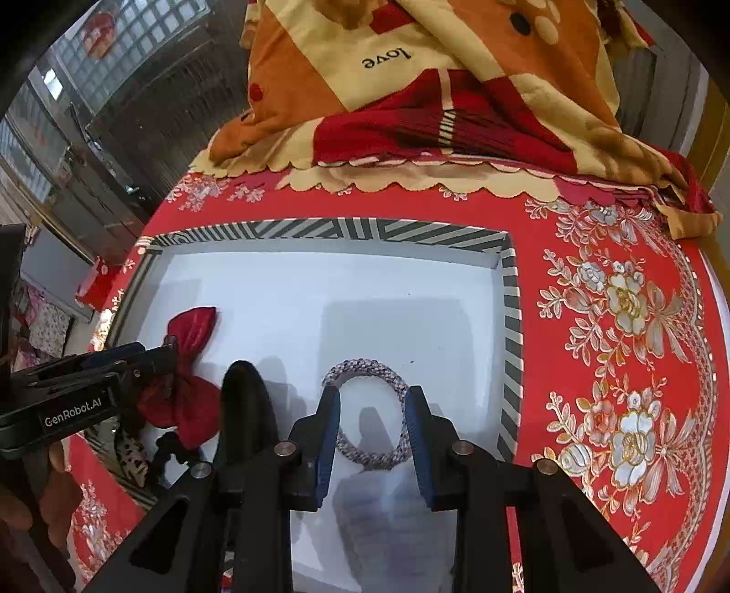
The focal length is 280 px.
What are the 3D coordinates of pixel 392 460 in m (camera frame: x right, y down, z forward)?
(0.013, 0.074, 0.139)

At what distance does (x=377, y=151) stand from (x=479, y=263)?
162 mm

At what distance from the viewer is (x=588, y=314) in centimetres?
15.2

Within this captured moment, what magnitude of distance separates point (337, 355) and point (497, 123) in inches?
11.19

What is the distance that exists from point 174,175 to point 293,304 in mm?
928

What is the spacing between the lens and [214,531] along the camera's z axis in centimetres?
5.1

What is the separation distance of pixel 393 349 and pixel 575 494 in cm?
12.7

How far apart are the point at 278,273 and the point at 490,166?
217mm

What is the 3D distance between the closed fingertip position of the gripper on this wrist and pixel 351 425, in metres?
0.03

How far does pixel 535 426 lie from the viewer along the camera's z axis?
5.30 inches

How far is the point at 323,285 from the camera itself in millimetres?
195

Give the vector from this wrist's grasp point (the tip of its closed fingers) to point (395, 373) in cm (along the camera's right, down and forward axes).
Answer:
(1.4, -0.9, 2.7)

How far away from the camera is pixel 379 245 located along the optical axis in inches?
7.31

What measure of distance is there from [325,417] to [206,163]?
439 millimetres

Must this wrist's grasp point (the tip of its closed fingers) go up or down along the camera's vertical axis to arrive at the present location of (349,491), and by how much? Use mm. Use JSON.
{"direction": "down", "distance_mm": 40}

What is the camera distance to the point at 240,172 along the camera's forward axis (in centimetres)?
29.7

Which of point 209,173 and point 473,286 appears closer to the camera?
point 473,286

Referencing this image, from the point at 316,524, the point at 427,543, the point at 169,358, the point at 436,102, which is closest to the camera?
the point at 427,543

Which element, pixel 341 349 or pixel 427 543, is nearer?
pixel 427 543

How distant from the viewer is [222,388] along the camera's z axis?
0.413 ft

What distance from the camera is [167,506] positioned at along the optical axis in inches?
1.93

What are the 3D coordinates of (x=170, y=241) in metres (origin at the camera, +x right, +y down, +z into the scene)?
(-0.206, -0.085, 0.231)

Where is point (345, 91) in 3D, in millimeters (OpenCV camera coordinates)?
(-27, -279, 251)

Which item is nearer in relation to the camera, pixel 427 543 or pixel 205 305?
pixel 427 543

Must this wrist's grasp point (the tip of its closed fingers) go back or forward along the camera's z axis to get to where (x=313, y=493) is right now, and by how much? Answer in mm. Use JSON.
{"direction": "back", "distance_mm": 63}

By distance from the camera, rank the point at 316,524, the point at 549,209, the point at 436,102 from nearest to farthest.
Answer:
1. the point at 316,524
2. the point at 549,209
3. the point at 436,102

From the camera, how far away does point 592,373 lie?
0.14 meters
